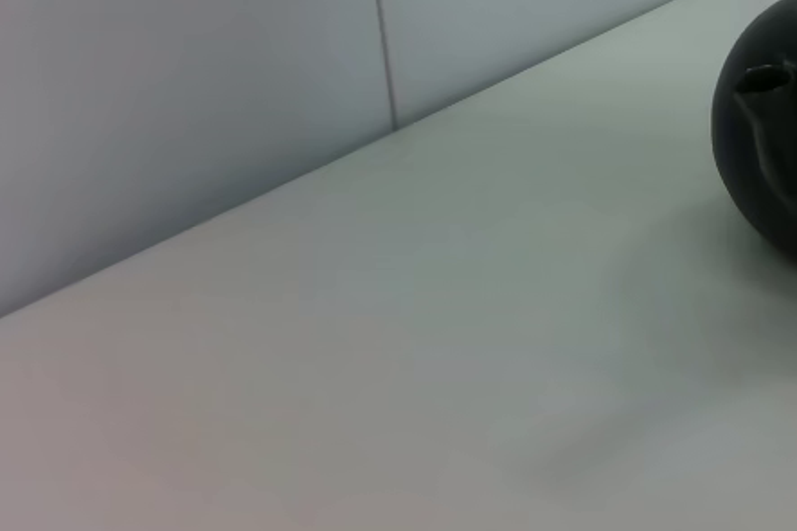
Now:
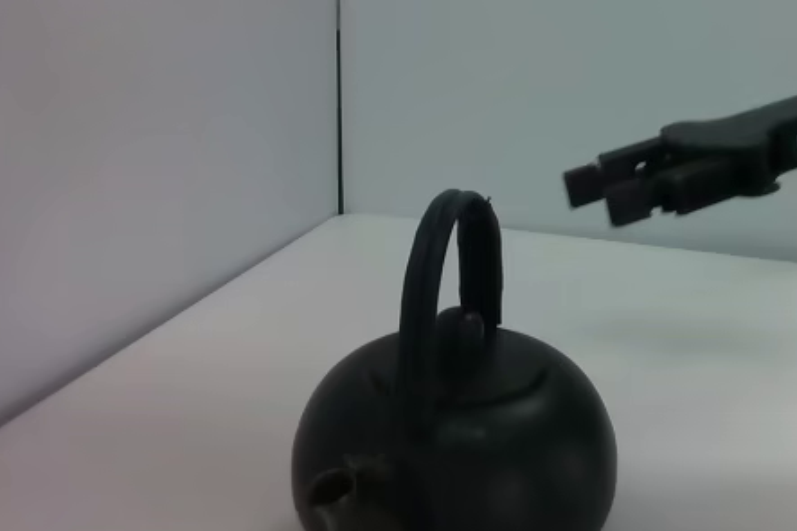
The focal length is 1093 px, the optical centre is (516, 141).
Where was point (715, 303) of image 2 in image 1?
out of view
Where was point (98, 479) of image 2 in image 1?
[507, 162]
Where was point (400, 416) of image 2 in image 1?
out of view
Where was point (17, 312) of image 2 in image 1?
[428, 8]
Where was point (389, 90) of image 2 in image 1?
out of view
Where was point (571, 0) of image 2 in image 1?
out of view
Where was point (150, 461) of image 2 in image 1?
[558, 150]
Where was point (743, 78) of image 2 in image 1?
out of view
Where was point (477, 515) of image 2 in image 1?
out of view
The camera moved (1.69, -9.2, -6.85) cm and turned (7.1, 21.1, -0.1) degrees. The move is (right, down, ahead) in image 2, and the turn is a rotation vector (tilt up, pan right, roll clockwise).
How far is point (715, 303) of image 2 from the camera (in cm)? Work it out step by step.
Same point in image 1: out of view, so can't triangulate
Depth by eye: about 75.7 cm
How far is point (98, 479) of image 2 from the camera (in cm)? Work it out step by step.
Same point in image 1: (507, 162)
Lens distortion: small
Without the rotation = (507, 162) rotated by (-7.1, -21.1, 0.1) degrees = (81, 307)
Shift in y = 307 - 479 = -172 px
Pixels from centre = 307 - 141 = 166 px
Depth = (focal length * move down - pixels from centre * move ahead) / shift = (1093 * (-9.2) - 166 * (-6.85)) / (-172) = (-10055.6 - (-1137.1)) / (-172) = -8918.5 / (-172) = 51.9 cm
